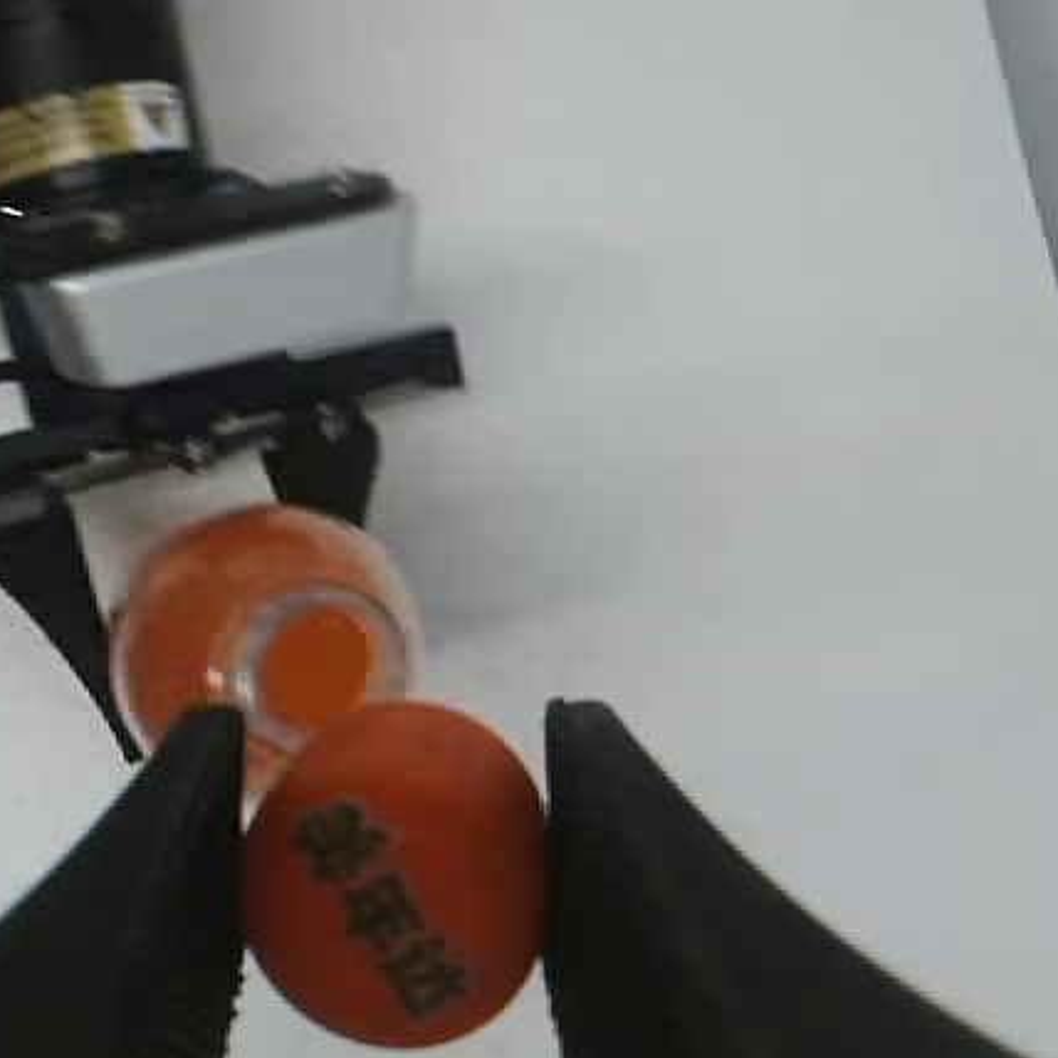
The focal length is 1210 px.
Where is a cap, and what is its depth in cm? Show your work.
Location: (394, 871)
Edges: (394, 698), (394, 1049)
Span in pixels = 1049 - 698 = 351 px
Physical span ~ 3.1 cm
Depth = focal length * physical span / span in pixels = 1210 * 3.1 / 351 = 10.7 cm
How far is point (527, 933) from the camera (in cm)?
10.7
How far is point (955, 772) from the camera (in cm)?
46.4
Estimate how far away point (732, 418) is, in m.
0.453
